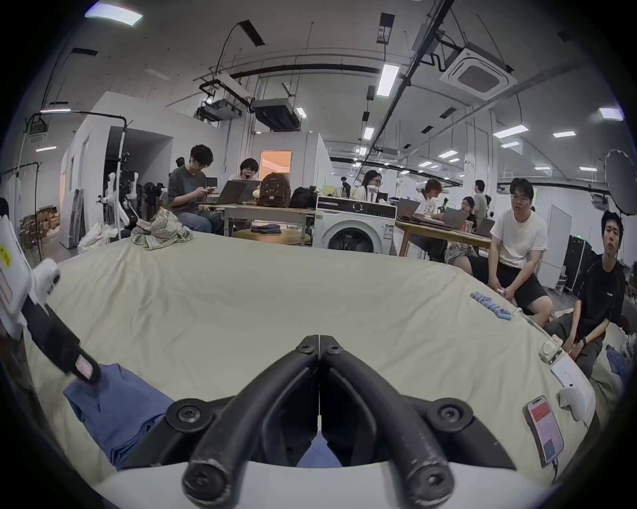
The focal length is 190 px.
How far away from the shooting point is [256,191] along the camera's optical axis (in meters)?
1.299

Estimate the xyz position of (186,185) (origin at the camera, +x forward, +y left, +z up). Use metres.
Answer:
(1.417, 1.233, 0.648)

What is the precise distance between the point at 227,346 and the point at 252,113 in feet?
23.458

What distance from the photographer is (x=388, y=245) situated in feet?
4.383

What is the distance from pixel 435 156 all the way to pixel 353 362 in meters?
8.761

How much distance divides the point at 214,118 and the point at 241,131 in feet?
3.416

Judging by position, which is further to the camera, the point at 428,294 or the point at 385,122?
the point at 385,122

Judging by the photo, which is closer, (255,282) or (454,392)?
(454,392)

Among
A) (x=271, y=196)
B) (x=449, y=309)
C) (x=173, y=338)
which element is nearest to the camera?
(x=173, y=338)

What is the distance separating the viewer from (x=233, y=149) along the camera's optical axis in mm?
5113

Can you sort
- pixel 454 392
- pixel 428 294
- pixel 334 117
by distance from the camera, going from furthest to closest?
pixel 334 117, pixel 428 294, pixel 454 392

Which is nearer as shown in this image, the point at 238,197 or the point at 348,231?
the point at 348,231

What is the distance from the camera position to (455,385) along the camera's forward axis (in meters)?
0.212

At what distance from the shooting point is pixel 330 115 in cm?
600.7

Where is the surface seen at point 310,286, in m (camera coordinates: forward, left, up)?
(0.539, 0.022, -0.093)

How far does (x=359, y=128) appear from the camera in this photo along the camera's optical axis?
20.351 ft

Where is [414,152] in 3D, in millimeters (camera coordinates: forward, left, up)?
(6561, -4087, 4328)

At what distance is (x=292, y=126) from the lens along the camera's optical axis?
5.209 meters

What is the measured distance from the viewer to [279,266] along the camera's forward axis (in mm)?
666

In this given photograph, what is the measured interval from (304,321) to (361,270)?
1.282 feet

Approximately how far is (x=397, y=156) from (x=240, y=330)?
8.506 m

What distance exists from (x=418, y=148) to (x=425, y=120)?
1.294 meters

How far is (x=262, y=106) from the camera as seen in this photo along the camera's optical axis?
398.7 cm
